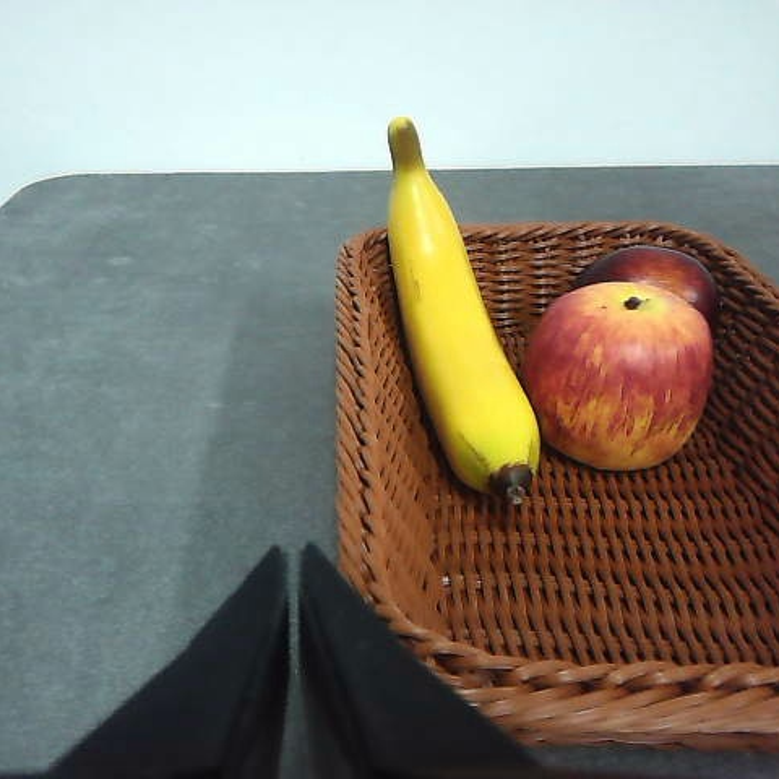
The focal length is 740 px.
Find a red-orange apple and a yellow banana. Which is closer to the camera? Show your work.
Red-orange apple: at (619, 374), depth ≈ 27.5 cm
Yellow banana: at (453, 341), depth ≈ 31.5 cm
Compare the depths: 27.5 < 31.5
Closer: red-orange apple
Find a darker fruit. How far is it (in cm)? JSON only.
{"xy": [654, 268], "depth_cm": 32.8}
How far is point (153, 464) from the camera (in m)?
0.327
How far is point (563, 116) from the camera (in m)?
0.672
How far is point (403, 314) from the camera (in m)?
0.358
